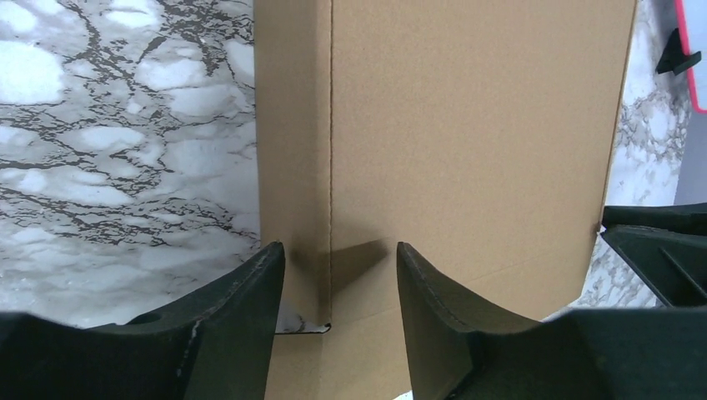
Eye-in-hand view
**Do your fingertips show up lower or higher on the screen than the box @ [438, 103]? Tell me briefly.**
The fingertips are lower in the photo.

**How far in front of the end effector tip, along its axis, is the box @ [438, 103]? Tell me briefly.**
About 5.2 centimetres along the axis.

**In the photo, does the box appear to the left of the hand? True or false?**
false

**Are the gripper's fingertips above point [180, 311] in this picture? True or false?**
True.

